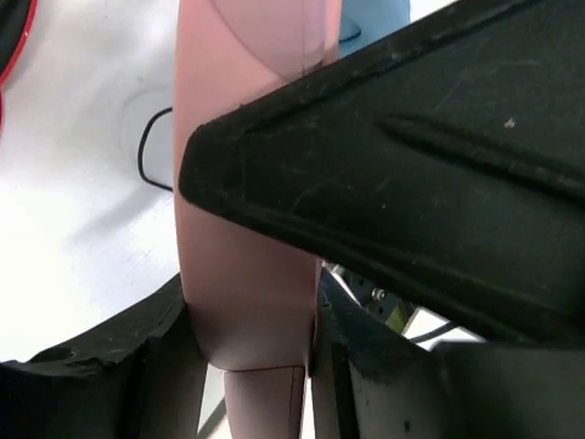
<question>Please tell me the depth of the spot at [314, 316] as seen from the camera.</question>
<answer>About 4.1 inches from the camera.</answer>
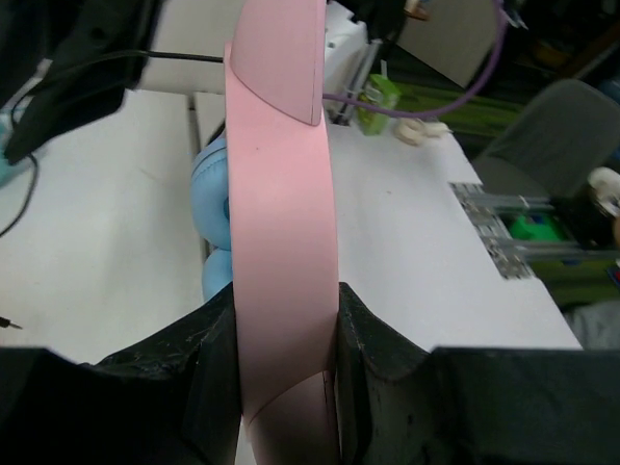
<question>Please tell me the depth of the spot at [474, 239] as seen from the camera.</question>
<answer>About 30.2 inches from the camera.</answer>
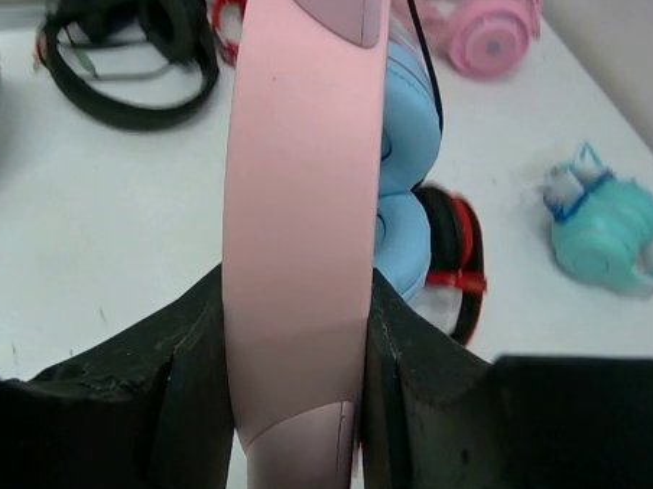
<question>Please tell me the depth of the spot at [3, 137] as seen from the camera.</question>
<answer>About 18.8 inches from the camera.</answer>
